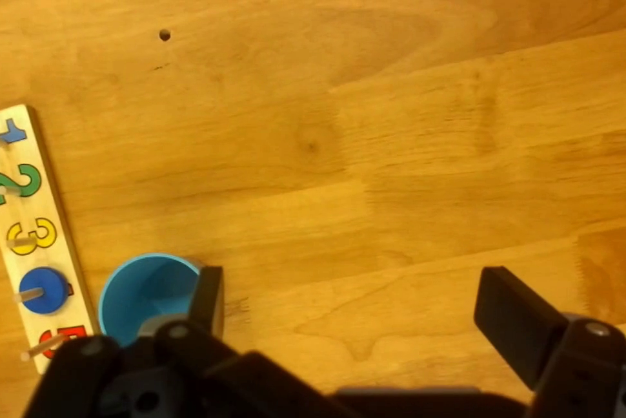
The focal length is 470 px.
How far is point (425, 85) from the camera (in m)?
0.376
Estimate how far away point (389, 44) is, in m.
0.376
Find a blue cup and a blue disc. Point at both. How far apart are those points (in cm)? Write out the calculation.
Blue cup: pixel (148, 289), depth ≈ 38.3 cm
Blue disc: pixel (45, 279), depth ≈ 38.2 cm
Offset in the image plane ≈ 8.3 cm
Depth offset = 38.3 - 38.2 = 0.1 cm
Distance = sqrt(offset in the image plane^2 + depth offset^2) = sqrt(8.3^2 + 0.1^2) = 8.3 cm
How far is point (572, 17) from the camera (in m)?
0.368
